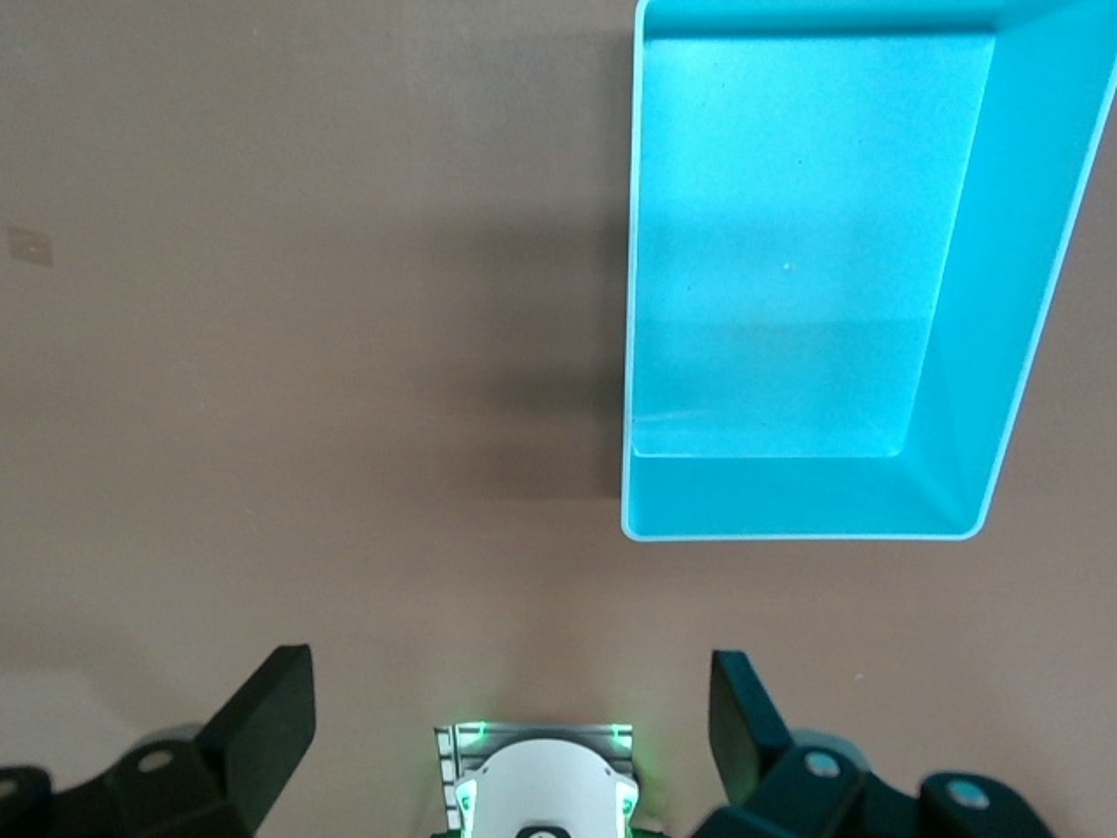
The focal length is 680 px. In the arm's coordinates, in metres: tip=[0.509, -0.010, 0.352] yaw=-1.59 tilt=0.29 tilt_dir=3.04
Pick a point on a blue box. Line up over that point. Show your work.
Blue box: at (863, 170)
Going straight down, the gripper lands at: (552, 311)
Error right in the picture ≈ 0.210 m
Error up in the picture ≈ 0.095 m
Picture right, in the arm's axes = (cos(yaw), sin(yaw)) = (cos(-1.59), sin(-1.59)) = (-0.019, -1.000)
Picture up, in the arm's axes = (-sin(yaw), cos(yaw)) = (1.000, -0.019)
Move = error right * picture right + error up * picture up = 0.210 * (-0.019, -1.000) + 0.095 * (1.000, -0.019) = (0.091, -0.212) m
Goal = tip + move = (0.509, -0.010) + (0.091, -0.212) = (0.600, -0.222) m
Distance to move = sqrt(0.091^2 + (-0.212)^2) = 0.231 m
Lined up already (within 0.02 m)? 0.231 >= 0.02, so no
